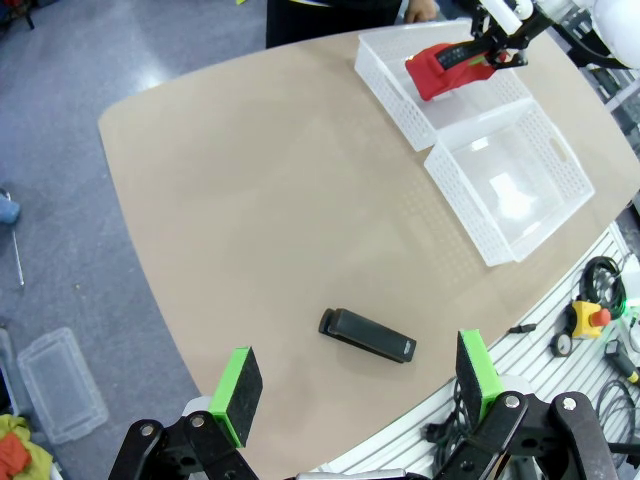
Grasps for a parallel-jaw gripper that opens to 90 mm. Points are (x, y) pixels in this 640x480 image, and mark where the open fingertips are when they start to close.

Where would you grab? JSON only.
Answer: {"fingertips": [[360, 356], [375, 318]]}

